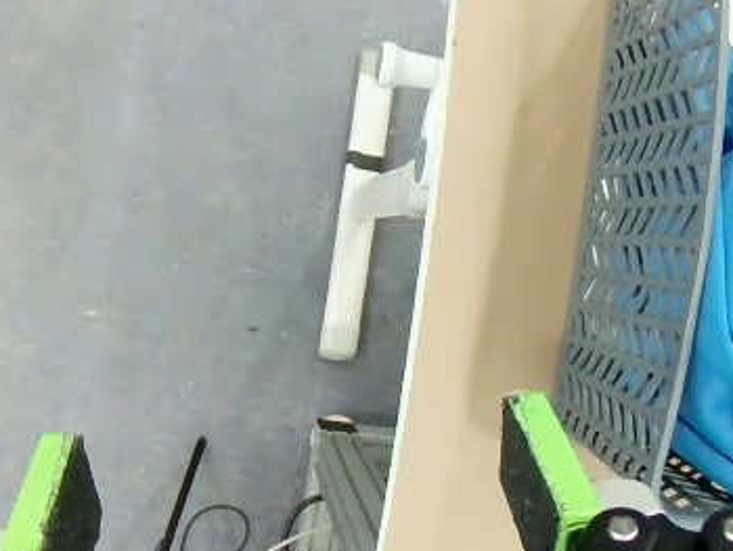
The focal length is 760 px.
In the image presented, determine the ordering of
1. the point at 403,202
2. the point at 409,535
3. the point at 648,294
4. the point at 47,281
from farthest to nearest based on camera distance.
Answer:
1. the point at 47,281
2. the point at 403,202
3. the point at 409,535
4. the point at 648,294

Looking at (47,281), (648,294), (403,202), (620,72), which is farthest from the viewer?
(47,281)

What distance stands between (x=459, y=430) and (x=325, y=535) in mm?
840

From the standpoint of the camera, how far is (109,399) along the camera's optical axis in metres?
1.227

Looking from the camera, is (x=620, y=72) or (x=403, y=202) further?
(x=403, y=202)

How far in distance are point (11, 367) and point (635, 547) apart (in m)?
1.280

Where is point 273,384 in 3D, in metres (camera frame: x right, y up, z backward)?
(-0.155, -0.185, -1.267)

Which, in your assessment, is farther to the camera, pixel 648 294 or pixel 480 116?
pixel 480 116

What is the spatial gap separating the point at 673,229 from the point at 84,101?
1099mm

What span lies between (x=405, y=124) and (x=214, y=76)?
33.1 cm

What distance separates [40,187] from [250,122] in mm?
372

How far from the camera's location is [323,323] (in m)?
1.269

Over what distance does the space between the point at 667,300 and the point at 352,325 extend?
0.961m

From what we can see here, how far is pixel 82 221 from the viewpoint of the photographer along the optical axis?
1197 mm

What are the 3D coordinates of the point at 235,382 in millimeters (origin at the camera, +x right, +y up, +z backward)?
(-218, -182, -1257)

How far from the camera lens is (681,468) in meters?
0.335

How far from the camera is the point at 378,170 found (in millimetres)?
1235

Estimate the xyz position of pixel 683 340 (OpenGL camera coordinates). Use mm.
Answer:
(124, -27, -279)

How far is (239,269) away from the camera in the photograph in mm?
1244

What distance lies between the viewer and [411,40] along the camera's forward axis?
1260 mm

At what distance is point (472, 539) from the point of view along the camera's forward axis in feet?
1.340

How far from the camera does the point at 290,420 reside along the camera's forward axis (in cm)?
127.6

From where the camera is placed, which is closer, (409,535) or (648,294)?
(648,294)
